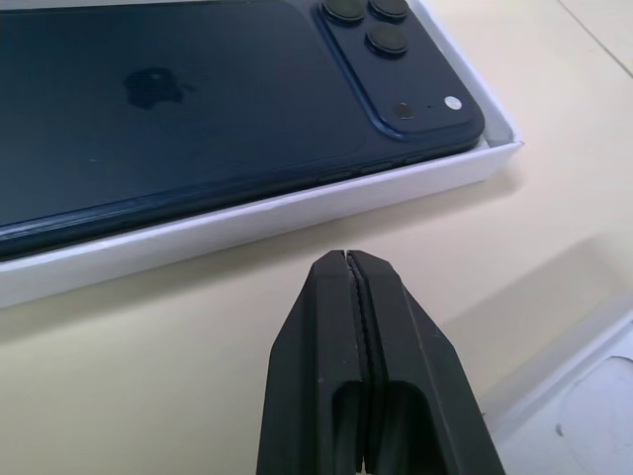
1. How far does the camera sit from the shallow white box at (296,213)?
~4.4 inches
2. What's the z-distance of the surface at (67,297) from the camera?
~4.1 inches
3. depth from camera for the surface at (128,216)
~3.8 inches
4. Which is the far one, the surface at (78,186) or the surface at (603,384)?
The surface at (603,384)
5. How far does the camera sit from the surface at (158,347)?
~4.1 inches
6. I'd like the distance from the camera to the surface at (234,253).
~4.5 inches
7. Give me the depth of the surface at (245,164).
~4.3 inches
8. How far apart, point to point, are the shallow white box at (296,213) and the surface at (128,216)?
~1.7 inches
